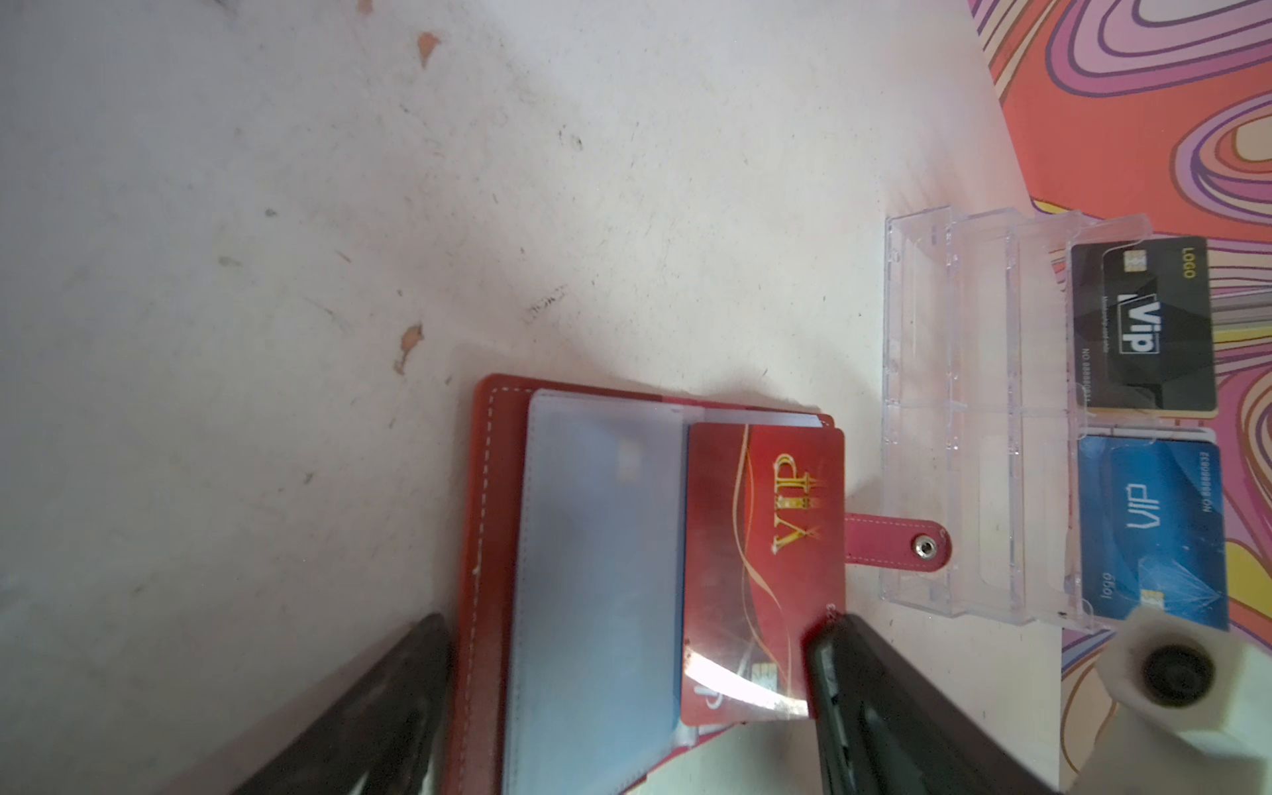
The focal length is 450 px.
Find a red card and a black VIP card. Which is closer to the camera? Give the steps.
Red card: at (766, 476), depth ≈ 13.4 cm
Black VIP card: at (1141, 285), depth ≈ 23.4 cm
Depths: 13.4 < 23.4
Closer: red card
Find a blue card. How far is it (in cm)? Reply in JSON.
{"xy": [1150, 484], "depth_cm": 22.3}
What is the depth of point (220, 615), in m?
0.08
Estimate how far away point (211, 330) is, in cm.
7.6
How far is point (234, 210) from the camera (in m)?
0.08
